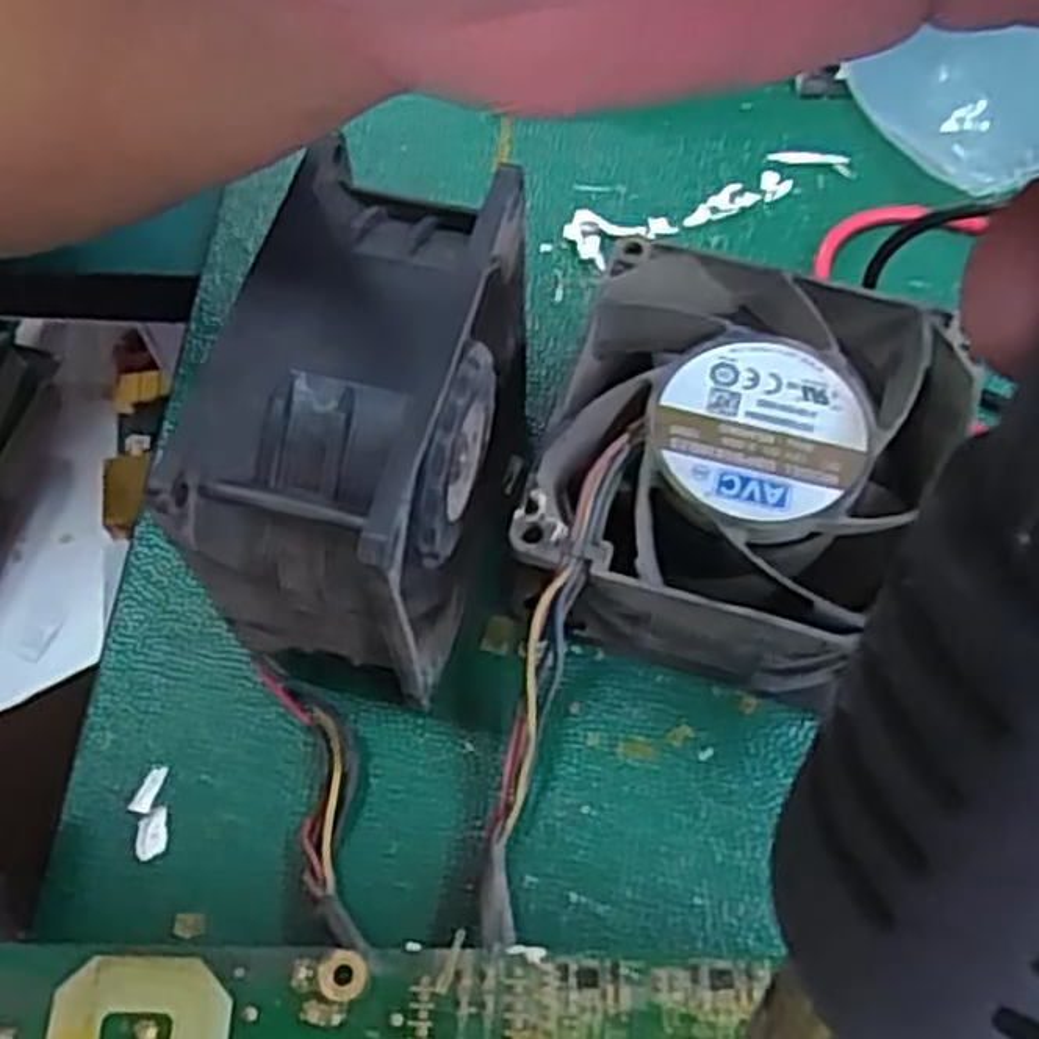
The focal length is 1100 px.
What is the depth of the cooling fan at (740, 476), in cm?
23.2
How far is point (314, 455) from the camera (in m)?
0.193
